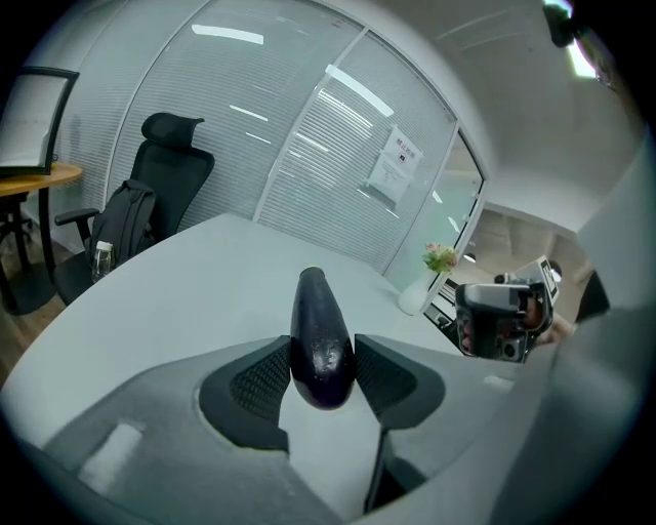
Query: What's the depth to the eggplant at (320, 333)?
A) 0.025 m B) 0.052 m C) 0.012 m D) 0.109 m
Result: D) 0.109 m
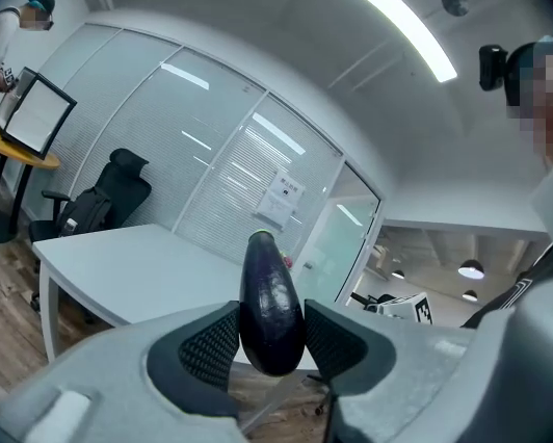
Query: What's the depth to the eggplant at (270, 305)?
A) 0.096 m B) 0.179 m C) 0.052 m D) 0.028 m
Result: A) 0.096 m
